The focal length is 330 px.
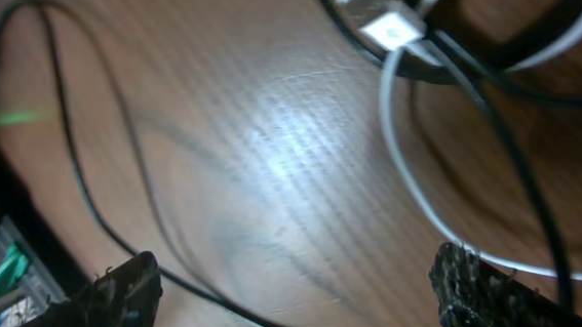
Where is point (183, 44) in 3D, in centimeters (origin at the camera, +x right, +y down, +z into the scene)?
(-5.7, -6.3, 17.5)

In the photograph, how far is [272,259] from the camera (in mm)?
188

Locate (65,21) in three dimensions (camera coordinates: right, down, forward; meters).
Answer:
(-0.145, -0.092, 0.210)

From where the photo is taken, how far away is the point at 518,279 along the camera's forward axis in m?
0.14

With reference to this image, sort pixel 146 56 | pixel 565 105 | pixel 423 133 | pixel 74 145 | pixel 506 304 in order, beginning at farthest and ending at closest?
1. pixel 74 145
2. pixel 146 56
3. pixel 423 133
4. pixel 565 105
5. pixel 506 304

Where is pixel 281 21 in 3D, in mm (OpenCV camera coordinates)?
(-4, -64, 149)

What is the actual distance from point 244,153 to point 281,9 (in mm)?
73

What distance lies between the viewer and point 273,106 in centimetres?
16.2

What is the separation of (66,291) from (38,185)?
0.09 meters

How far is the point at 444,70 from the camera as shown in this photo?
0.12 metres

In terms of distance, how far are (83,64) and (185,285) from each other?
16.2 cm

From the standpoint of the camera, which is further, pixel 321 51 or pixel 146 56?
pixel 146 56

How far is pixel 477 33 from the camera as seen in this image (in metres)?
0.12

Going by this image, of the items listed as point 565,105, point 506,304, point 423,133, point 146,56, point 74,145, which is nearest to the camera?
point 506,304

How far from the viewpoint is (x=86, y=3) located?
19.8 cm

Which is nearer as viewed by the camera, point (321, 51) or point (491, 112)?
point (491, 112)

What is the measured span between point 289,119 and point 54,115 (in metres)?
0.19

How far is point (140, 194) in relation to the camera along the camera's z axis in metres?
0.22

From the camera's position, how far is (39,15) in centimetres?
22.0

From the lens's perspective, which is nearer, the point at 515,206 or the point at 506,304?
the point at 506,304

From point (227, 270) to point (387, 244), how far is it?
0.10m

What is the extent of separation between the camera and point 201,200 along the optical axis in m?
0.20

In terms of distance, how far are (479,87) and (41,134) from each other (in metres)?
0.30
